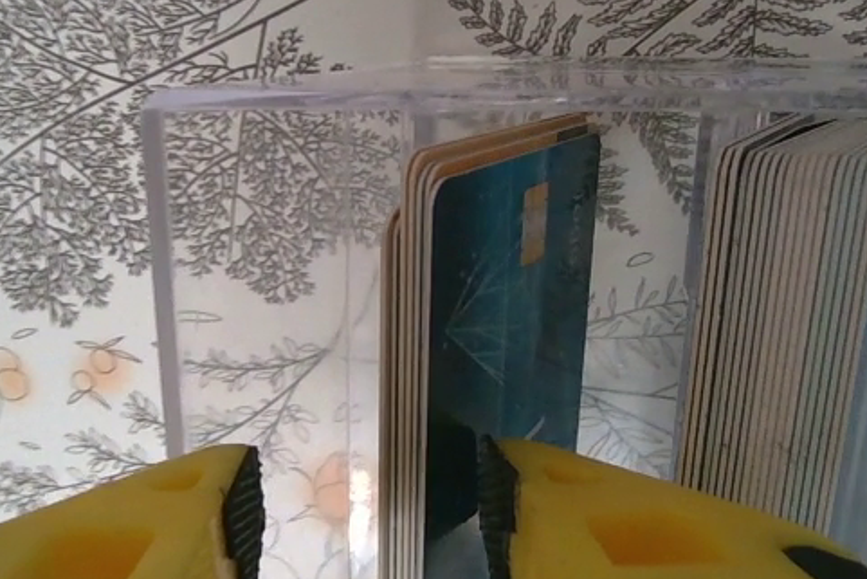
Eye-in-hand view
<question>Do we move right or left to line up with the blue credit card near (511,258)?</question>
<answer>right</answer>
